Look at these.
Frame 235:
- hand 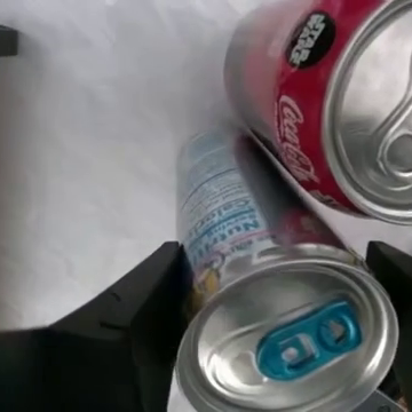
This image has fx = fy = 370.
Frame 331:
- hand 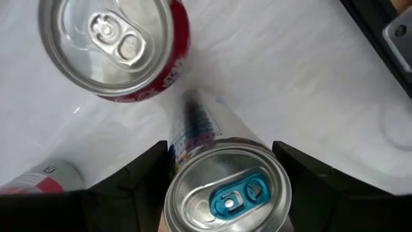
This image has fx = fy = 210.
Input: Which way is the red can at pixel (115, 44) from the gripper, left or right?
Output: left
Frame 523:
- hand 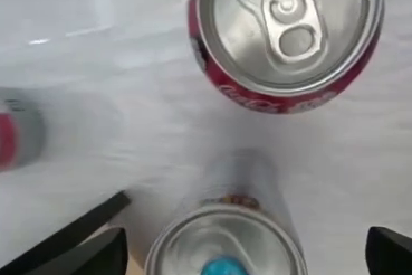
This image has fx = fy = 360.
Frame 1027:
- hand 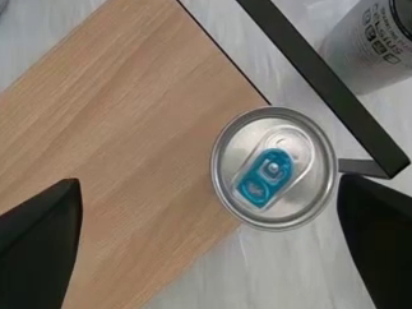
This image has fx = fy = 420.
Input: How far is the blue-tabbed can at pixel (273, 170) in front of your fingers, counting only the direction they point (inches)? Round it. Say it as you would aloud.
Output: two inches
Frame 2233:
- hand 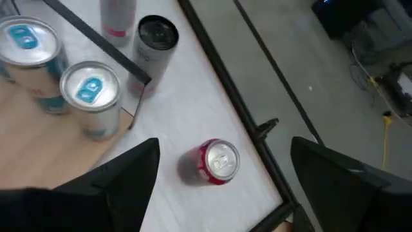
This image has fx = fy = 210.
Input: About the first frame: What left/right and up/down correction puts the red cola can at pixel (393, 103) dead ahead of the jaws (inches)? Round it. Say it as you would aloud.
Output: one inch right and two inches up
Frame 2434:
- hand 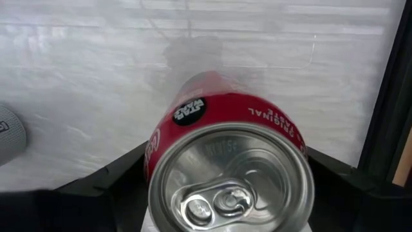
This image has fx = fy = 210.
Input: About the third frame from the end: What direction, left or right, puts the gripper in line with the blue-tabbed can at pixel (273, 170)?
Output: right
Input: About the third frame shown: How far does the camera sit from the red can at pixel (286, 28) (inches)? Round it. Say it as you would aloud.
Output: four inches
